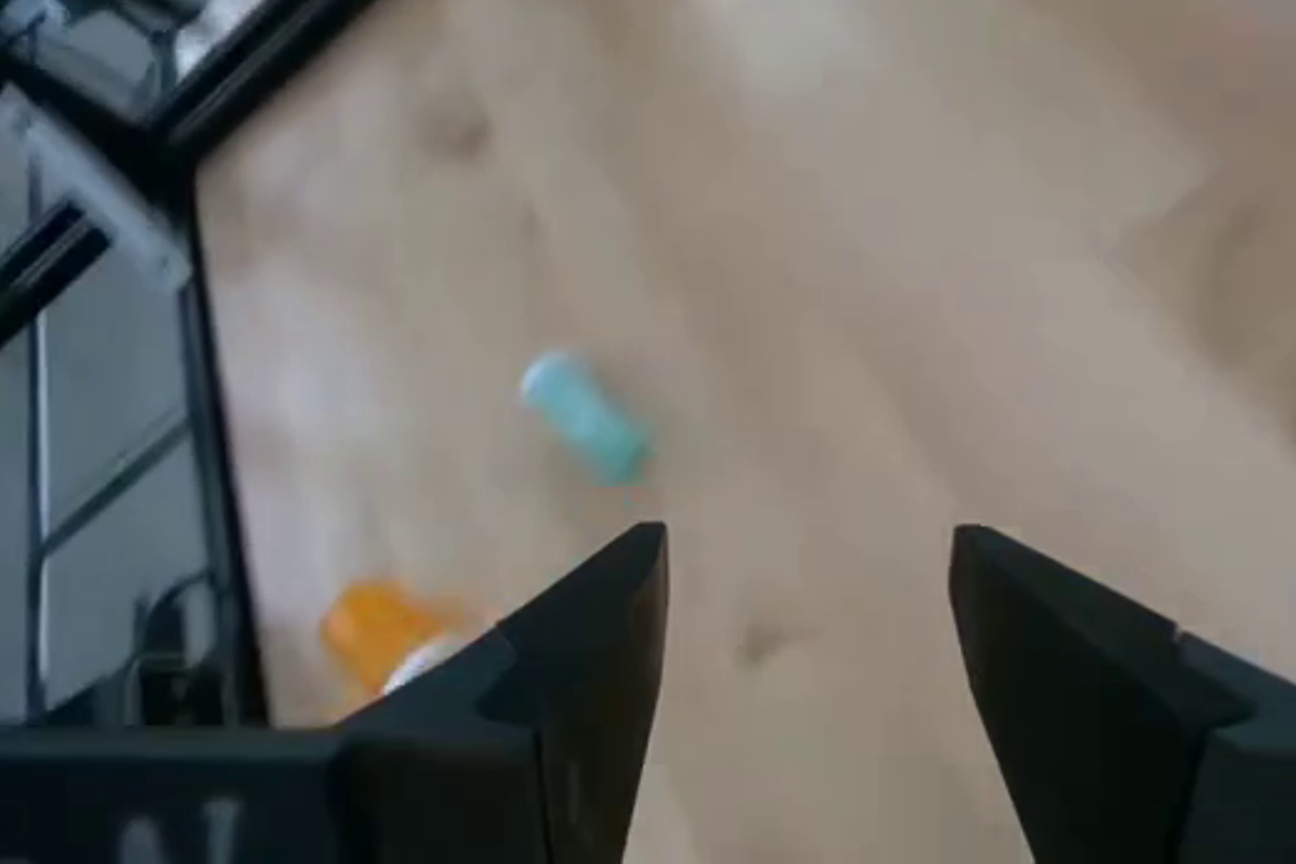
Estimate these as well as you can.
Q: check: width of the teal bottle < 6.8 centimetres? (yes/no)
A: yes
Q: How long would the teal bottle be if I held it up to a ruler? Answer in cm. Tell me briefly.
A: I make the teal bottle about 6.9 centimetres.
